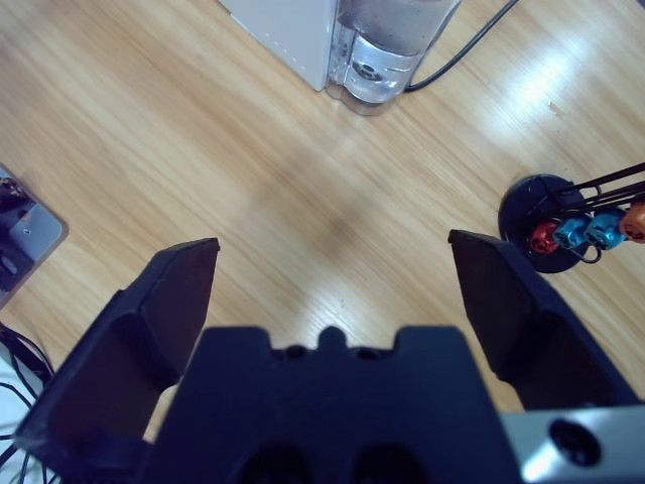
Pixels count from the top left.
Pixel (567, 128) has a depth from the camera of 13.7 inches.
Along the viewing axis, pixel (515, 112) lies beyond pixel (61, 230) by 2.6 inches.
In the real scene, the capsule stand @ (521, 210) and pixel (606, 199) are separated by 3.3 inches, point to point.
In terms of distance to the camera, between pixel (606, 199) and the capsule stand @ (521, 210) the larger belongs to the capsule stand @ (521, 210).
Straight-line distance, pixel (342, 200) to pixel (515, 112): 9.0 inches.
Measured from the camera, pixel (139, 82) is 11.9 inches away.
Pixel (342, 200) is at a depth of 12.4 inches.
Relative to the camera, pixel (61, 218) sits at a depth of 11.2 inches.
